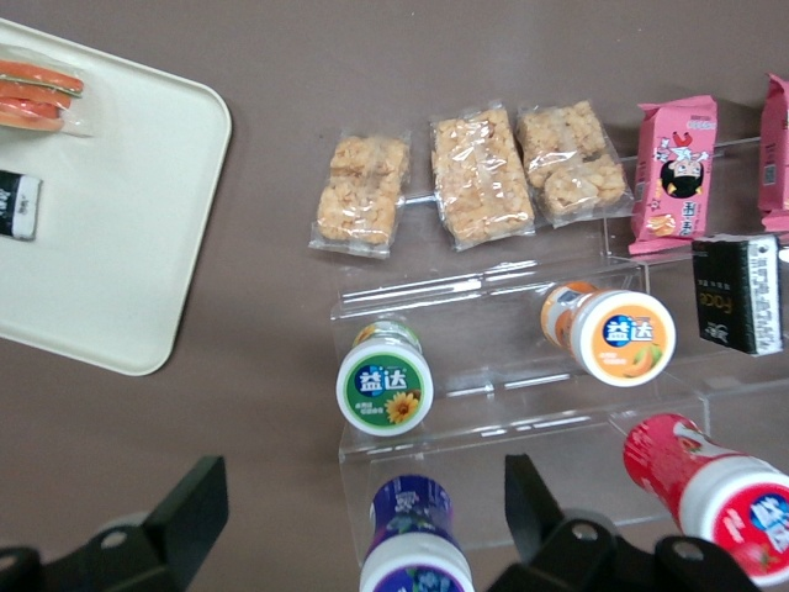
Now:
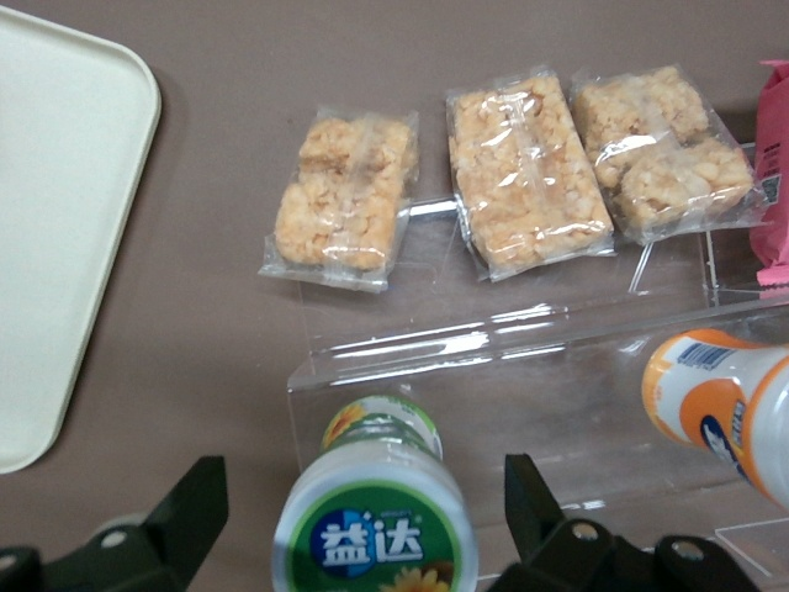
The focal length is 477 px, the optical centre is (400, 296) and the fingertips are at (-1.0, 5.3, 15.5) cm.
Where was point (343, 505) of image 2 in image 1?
[369, 363]
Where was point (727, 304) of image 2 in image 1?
[612, 264]
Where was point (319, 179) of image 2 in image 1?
[345, 184]
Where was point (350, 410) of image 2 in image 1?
[368, 328]
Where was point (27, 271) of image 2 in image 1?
[144, 243]
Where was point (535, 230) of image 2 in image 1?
[484, 218]
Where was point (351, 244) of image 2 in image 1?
[367, 228]
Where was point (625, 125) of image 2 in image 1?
[549, 145]
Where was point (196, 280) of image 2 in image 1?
[259, 249]
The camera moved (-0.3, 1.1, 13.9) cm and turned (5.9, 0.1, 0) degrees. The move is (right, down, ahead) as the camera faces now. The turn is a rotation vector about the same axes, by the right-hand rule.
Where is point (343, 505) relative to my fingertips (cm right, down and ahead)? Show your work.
In image 1: (369, 363)
Lens distortion: small
Corrected for the turn = (369, 363) rotated by (-5.9, -0.1, 0) degrees = (368, 414)
Shift in y = 414 - 505 = -91 px
Pixels from centre = 414 - 296 = 118 px
Depth = (focal length * move down - pixels from centre * move ahead) / shift = (477 * 1.1 - 118 * 13.9) / (-91) = (524.7 - 1640.2) / (-91) = -1115.5 / (-91) = 12.3 cm
Right of the camera = (x - centre x) * depth / focal length = (343 - 400) * 12.3 / 477 = -1.5 cm
Down from the camera = (y - centre y) * depth / focal length = (505 - 296) * 12.3 / 477 = 5.4 cm
From the fingertips = (right, down, depth) - fingertips = (-1.5, 5.4, 12.3) - (-1.0, 5.3, 15.5) = (-0.5, 0.1, -3.2) cm
Between the fingers? maybe
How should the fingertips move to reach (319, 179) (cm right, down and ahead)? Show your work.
In image 1: (345, 184)
Lens distortion: small
Corrected for the turn = (345, 184) rotated by (-5.9, -0.1, 0) degrees = (345, 235)
Shift in y = 235 - 179 = 56 px
Pixels from centre = 235 - 296 = -61 px
Depth = (focal length * move down - pixels from centre * move ahead) / shift = (477 * 1.1 - (-61) * 13.9) / 56 = (524.7 - (-847.9)) / 56 = 1372.6 / 56 = 24.5 cm
Right of the camera = (x - centre x) * depth / focal length = (319 - 400) * 24.5 / 477 = -4.2 cm
Down from the camera = (y - centre y) * depth / focal length = (179 - 296) * 24.5 / 477 = -6.0 cm
From the fingertips = (right, down, depth) - fingertips = (-4.2, -6.0, 24.5) - (-1.0, 5.3, 15.5) = (-3.2, -11.3, 9.0) cm
Between the fingers? no
